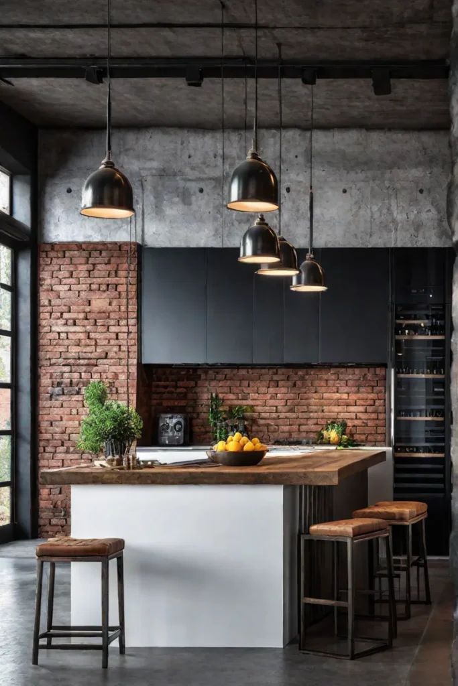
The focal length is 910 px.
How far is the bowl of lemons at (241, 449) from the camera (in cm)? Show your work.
Edge pixels: (215, 443), (262, 459)
Actual size ≈ 30.3 cm
Size in pixels = √((262 − 215)² + (459 − 443)²) = 50 px
Distance = focal length × actual size / size in pixels = 910 × 30.3 / 50 = 551.5 cm
